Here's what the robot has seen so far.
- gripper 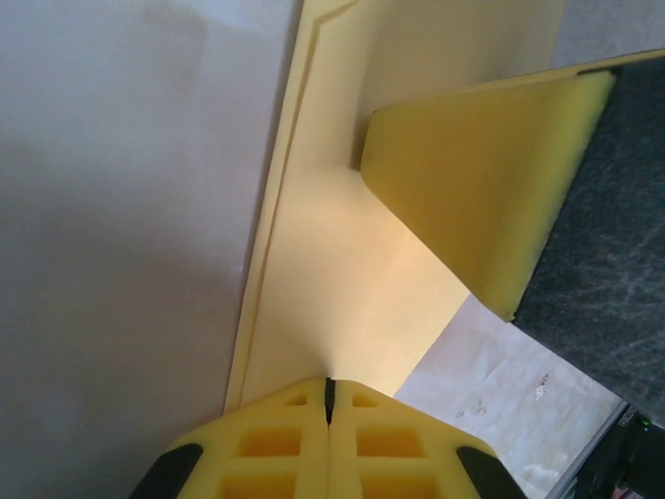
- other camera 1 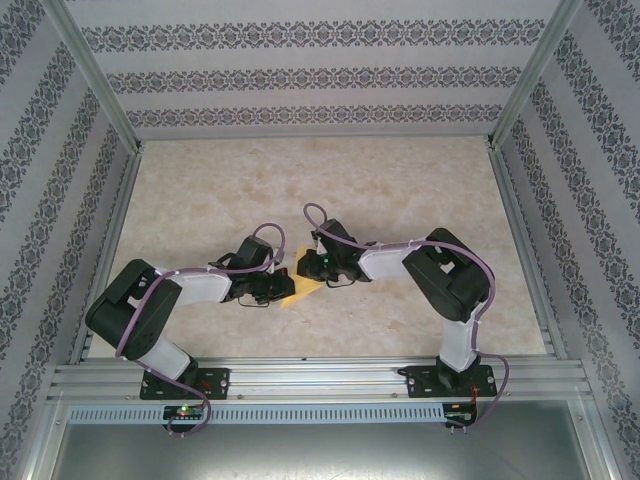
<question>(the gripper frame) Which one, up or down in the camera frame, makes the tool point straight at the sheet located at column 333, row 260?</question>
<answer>Up.</answer>
